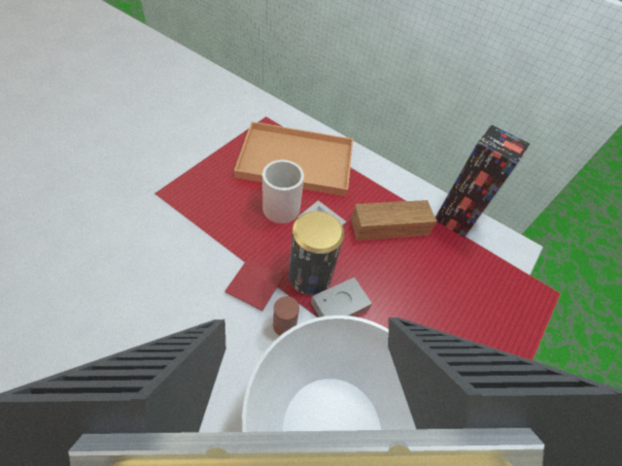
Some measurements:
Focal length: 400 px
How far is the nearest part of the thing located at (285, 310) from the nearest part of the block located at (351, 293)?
33 mm
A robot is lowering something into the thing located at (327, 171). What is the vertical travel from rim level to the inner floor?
15 mm
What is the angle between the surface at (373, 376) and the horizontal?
62°
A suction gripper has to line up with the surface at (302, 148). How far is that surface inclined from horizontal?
0°
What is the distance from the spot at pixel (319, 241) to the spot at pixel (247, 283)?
149 mm
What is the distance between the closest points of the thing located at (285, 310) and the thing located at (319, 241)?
37 mm
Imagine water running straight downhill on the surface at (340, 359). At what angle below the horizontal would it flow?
63°
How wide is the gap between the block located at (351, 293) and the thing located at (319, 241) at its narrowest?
6 mm
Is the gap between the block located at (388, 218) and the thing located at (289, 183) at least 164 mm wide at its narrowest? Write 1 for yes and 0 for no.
0
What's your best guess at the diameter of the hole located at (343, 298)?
24 mm
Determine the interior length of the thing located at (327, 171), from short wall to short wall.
195 mm
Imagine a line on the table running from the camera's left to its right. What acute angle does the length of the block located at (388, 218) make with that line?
9°
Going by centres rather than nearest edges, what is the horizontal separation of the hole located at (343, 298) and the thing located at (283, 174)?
199 mm
